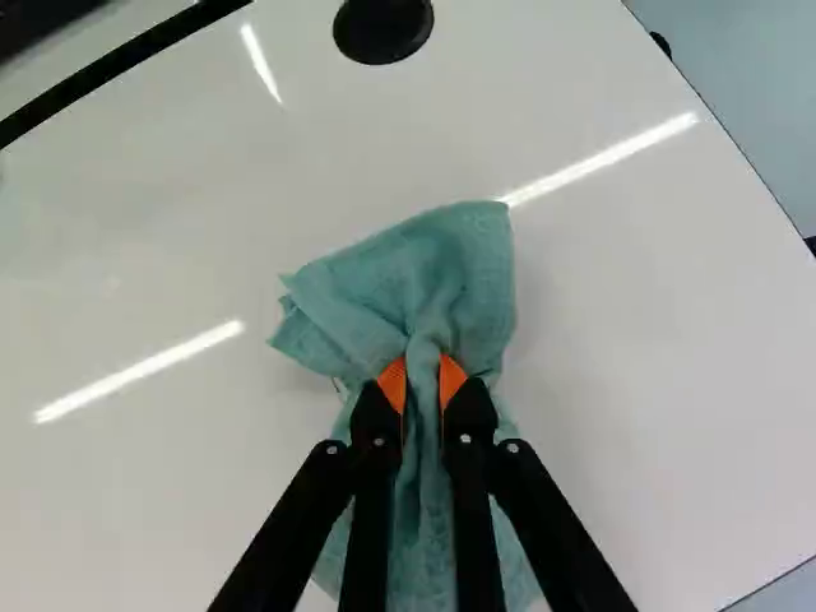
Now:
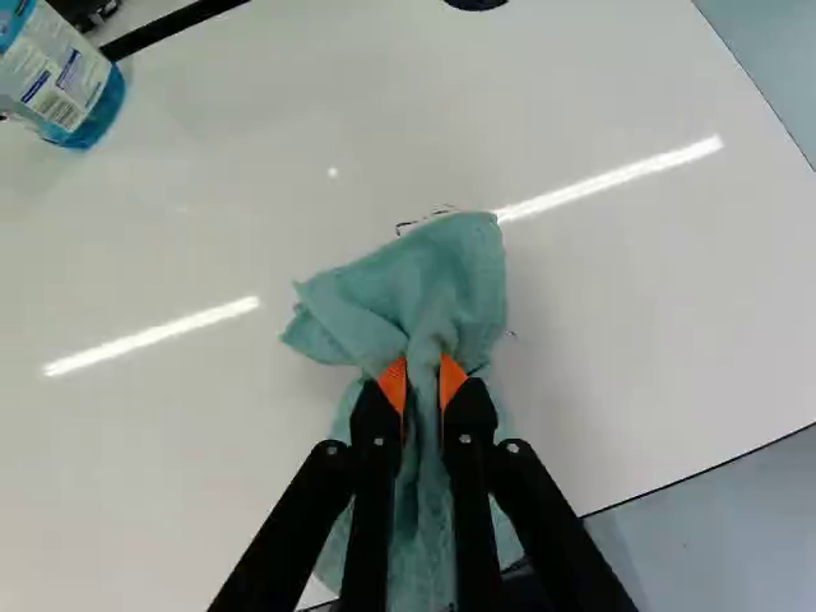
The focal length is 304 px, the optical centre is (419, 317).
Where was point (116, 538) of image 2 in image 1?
out of view
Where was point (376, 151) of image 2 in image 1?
[274, 255]
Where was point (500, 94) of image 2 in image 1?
[416, 172]
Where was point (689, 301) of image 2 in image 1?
[656, 426]
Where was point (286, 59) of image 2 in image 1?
[164, 143]
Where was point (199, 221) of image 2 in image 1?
[77, 358]
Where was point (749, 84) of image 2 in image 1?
[718, 130]
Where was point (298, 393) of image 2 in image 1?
[202, 573]
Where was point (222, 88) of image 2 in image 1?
[95, 186]
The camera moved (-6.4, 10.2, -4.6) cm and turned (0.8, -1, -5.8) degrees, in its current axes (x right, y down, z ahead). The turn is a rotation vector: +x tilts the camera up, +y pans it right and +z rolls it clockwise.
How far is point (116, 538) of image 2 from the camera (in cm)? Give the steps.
Same point in image 1: out of view, so can't triangulate
Depth by eye ≈ 24.0 cm
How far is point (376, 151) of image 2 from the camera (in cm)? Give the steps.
Same point in image 1: (274, 255)
Lens distortion: small
Corrected for the turn = (274, 255) rotated by (-0.8, 1, 5.8) degrees = (288, 246)
Parallax in y = 246 − 151 = 95 px
Pixels from centre = 246 − 317 = -71 px
Depth = (focal length × move down − pixels from centre × move ahead) ÷ parallax = (304 × 10.2 − (-71) × (-4.6)) ÷ 95 = (3100.8 − 326.6) ÷ 95 = 2774.2 ÷ 95 = 29.2 cm
